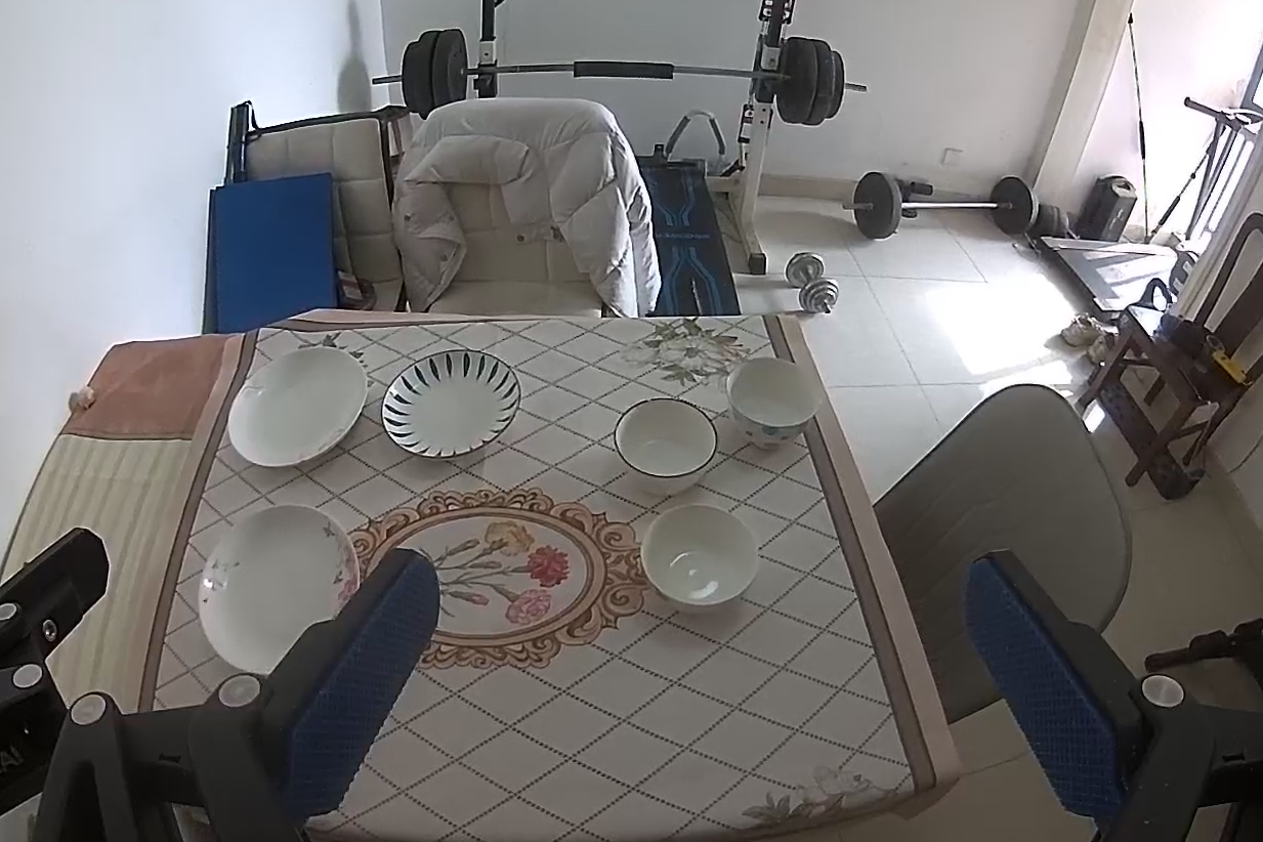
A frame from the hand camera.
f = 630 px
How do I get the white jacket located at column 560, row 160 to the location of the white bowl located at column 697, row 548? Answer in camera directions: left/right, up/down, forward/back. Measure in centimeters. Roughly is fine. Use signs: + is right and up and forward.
+29, -63, -62
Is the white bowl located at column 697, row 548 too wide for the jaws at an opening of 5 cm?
yes
